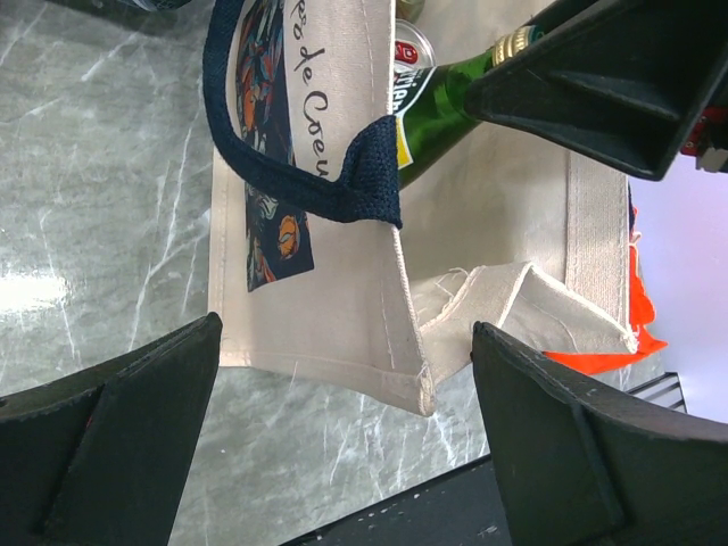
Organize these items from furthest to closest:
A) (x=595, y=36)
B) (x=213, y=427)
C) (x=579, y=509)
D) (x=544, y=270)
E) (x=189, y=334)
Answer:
(x=213, y=427) > (x=544, y=270) > (x=595, y=36) > (x=189, y=334) > (x=579, y=509)

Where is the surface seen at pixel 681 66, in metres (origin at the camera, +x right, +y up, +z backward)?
(0.104, 0.068, -0.143)

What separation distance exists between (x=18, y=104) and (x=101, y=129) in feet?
0.161

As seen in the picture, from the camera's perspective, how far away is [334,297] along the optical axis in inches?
7.49

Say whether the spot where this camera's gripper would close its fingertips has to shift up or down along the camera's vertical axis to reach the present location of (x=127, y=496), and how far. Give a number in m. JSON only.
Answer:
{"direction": "down", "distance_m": 0.029}

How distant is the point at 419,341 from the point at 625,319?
110 millimetres

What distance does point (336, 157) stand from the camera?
165mm

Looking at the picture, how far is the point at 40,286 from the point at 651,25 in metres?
0.347

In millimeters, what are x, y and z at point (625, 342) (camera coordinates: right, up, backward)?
(113, -29, -189)

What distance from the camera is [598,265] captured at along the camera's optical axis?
215mm

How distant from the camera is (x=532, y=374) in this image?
9.5 centimetres

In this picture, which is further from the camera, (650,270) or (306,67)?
(650,270)

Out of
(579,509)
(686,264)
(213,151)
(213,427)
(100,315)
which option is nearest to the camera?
(579,509)

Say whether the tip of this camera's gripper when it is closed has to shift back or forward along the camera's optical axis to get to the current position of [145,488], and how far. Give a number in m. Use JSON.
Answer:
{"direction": "back", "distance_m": 0.049}

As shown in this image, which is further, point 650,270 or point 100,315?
point 650,270

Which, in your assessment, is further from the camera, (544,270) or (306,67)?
(544,270)

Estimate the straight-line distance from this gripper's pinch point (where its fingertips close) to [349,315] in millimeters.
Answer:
32

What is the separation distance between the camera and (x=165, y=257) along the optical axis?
1.090 feet

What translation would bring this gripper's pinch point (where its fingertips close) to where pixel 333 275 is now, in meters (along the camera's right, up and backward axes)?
(-0.006, 0.018, -0.040)

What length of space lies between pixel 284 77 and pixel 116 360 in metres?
0.139

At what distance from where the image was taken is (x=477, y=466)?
18.35 inches

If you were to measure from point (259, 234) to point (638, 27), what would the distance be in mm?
199

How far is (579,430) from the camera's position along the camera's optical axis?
0.238 ft

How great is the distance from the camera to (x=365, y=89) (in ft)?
0.501

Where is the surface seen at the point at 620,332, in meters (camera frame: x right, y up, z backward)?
(0.110, -0.024, -0.188)

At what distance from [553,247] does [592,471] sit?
0.189m

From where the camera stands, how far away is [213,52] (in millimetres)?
243
